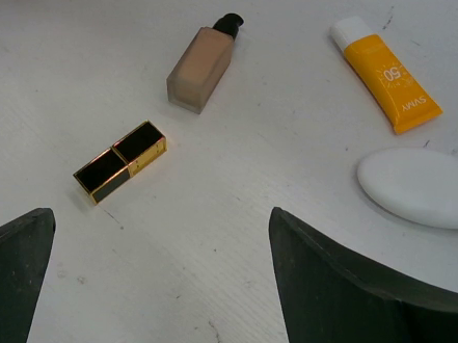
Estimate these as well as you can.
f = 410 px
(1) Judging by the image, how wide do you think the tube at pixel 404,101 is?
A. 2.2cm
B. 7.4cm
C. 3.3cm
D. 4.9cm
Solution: C. 3.3cm
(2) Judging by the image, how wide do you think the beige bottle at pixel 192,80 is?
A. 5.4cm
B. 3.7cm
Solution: B. 3.7cm
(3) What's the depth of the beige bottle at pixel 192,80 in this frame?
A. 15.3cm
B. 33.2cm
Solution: B. 33.2cm
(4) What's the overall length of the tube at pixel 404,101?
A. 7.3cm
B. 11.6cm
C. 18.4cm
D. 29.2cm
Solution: B. 11.6cm
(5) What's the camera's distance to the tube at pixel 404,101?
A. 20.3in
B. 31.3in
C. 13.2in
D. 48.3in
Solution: C. 13.2in
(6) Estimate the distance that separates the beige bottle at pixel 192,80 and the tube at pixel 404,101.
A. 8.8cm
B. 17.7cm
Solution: B. 17.7cm
